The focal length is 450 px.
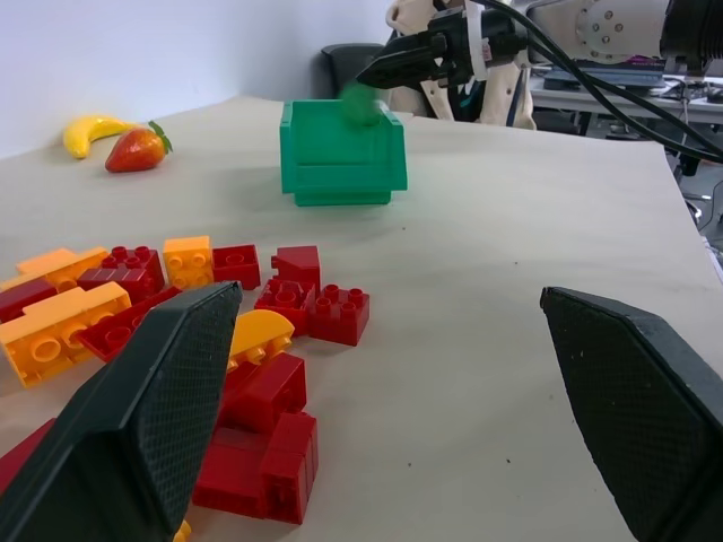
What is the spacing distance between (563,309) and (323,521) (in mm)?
133

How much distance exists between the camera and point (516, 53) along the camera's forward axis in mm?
381

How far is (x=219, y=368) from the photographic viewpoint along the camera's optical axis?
0.287ft

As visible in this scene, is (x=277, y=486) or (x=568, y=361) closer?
(x=568, y=361)

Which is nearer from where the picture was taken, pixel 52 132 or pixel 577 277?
pixel 577 277

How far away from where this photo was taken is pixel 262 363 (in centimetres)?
21.8

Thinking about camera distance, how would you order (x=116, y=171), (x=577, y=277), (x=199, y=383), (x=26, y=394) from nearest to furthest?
(x=199, y=383) < (x=26, y=394) < (x=577, y=277) < (x=116, y=171)

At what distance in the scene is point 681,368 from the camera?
0.064 m

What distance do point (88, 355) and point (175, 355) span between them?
0.221 meters

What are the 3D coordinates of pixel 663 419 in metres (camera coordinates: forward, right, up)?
(0.064, 0.044, -0.022)

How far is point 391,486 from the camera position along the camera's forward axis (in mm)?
189

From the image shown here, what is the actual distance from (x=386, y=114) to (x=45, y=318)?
0.333 metres

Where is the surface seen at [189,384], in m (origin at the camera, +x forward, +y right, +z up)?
(0.072, -0.028, -0.018)

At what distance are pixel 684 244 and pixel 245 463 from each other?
1.408 ft

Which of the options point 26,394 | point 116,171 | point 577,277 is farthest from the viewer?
point 116,171

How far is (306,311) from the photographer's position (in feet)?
0.861

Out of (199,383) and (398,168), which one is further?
(398,168)

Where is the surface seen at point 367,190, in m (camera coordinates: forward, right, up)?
(0.413, 0.007, 0.076)

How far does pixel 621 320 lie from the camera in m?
0.075

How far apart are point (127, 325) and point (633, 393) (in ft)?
0.796

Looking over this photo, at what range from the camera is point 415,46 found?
0.393 m

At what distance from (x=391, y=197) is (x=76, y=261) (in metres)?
0.270

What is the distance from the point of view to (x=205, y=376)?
0.259ft
